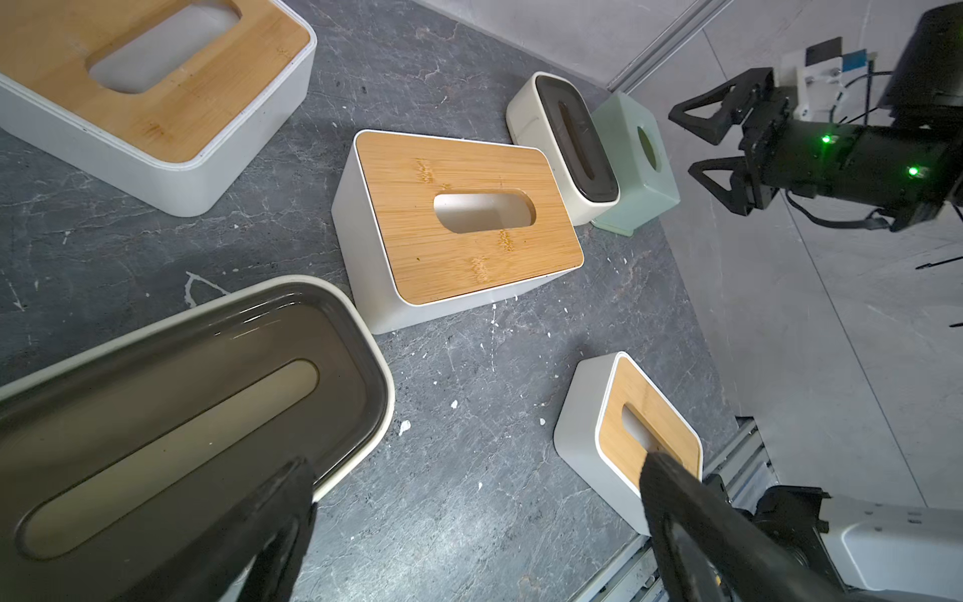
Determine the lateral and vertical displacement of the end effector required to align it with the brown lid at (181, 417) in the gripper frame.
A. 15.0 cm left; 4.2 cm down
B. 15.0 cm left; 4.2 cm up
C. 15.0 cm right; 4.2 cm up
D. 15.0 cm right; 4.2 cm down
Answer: A
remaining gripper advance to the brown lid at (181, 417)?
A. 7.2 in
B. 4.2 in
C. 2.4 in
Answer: C
